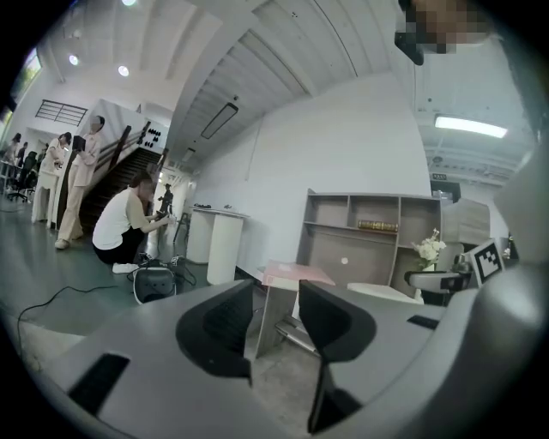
Could you estimate how much farther pixel x=331, y=201 is from the camera than pixel x=311, y=315? (in millimeters)
882
For this image, determine the depth of the pink file at x=295, y=273. (in millimeters)
587
If I'm looking through this camera, how far away is pixel x=328, y=194? (in millimeters)
851
What's the as-the-crow-flies distance from the pink file at x=295, y=273 to pixel x=219, y=129? (in millimeters)
3134
Camera-to-pixel x=262, y=247 range? (in millimeters)
1351
How far away from the viewer does pixel x=226, y=298 sit? (in millimeters)
65
Distance of pixel x=269, y=271 from the lens? (in millimeters)
551
Now find how far pixel x=269, y=271 is from pixel x=311, y=315. (in millimeters)
503
